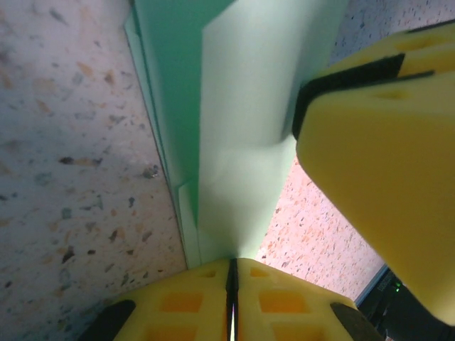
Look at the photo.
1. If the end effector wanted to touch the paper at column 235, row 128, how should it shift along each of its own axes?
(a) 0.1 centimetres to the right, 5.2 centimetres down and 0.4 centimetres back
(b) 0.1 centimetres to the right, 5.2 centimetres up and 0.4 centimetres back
(b) 0.1 centimetres to the right, 5.2 centimetres up and 0.4 centimetres back
